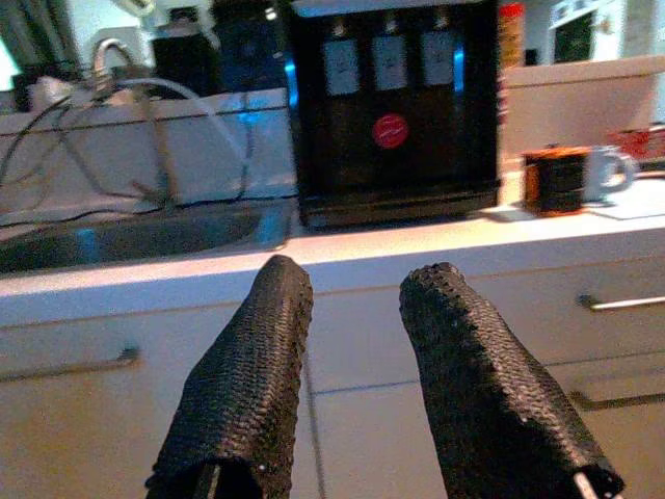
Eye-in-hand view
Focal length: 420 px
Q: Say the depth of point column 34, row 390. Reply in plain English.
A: 0.441 meters from the camera.
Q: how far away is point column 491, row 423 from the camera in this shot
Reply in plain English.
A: Looks like 0.061 meters.
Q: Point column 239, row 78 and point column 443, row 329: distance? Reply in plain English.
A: Roughly 0.921 meters in a straight line.
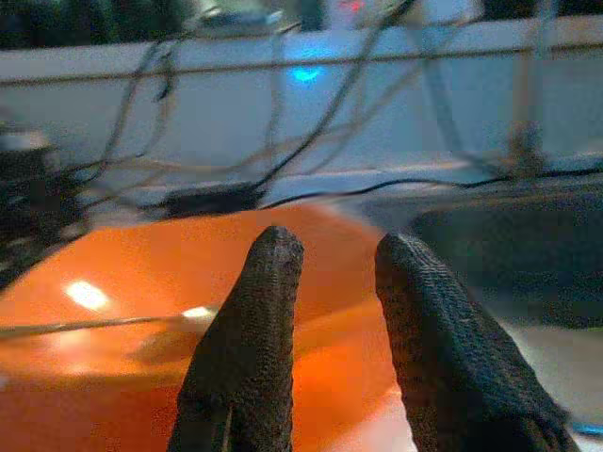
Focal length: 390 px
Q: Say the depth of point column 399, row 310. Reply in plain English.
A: 0.080 meters from the camera.
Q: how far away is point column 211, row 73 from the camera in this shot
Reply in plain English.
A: Looks like 0.499 meters.
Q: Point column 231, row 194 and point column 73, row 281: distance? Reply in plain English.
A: Roughly 0.318 meters in a straight line.
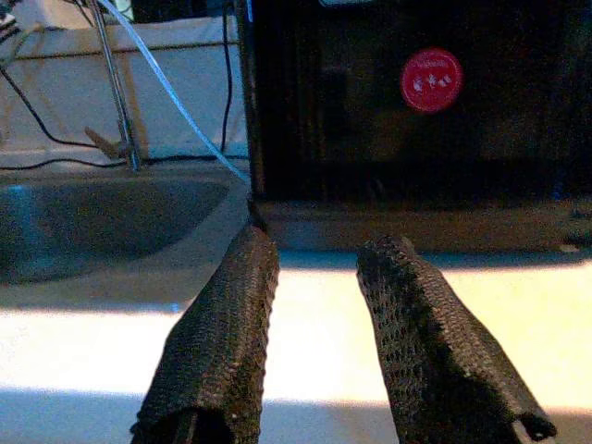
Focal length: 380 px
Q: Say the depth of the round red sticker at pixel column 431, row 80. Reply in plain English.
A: 0.299 meters from the camera.
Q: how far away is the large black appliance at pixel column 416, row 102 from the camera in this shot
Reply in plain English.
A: Looks like 0.307 meters.
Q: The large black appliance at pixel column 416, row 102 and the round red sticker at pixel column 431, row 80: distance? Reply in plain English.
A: Roughly 0.020 meters in a straight line.
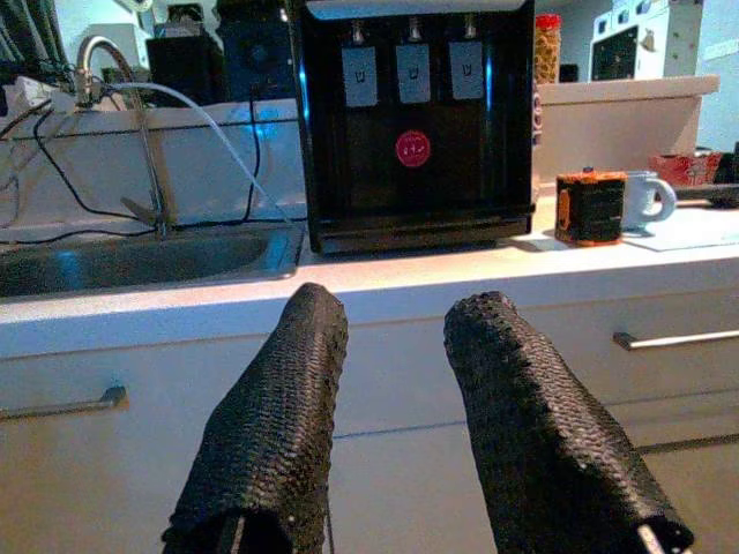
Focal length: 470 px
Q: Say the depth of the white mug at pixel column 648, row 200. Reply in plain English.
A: 0.565 meters from the camera.
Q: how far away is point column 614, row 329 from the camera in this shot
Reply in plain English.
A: Looks like 0.463 meters.
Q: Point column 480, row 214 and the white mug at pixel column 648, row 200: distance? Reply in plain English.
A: Roughly 0.210 meters in a straight line.
